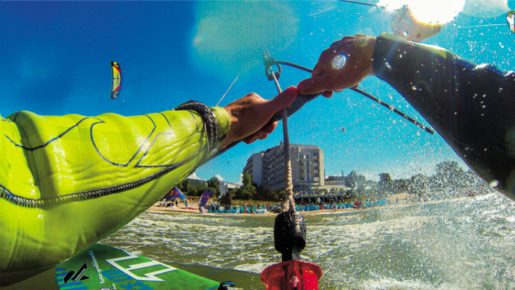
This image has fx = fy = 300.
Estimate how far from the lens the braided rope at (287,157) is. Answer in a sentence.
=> The estimated depth of the braided rope at (287,157) from the camera is 86.9 centimetres.
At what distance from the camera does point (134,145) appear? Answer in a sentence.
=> Seen from the camera, point (134,145) lies at a depth of 65.2 centimetres.
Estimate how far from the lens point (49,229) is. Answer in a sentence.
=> Point (49,229) lies at roughly 60.9 centimetres from the camera.
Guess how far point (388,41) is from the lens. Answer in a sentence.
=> The distance from the camera to point (388,41) is 86.5 centimetres.
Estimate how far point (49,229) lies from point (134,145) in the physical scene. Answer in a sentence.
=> Point (49,229) lies at a distance from point (134,145) of about 23.6 centimetres.
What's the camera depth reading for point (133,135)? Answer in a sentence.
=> Along the camera's viewing axis, point (133,135) is 65.3 centimetres out.
